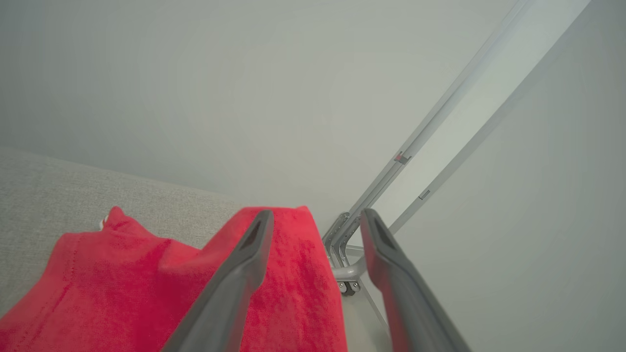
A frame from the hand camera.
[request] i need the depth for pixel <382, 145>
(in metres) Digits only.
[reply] 0.692
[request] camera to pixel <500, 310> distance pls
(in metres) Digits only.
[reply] 0.494
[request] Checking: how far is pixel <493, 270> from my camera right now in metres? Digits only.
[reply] 0.515
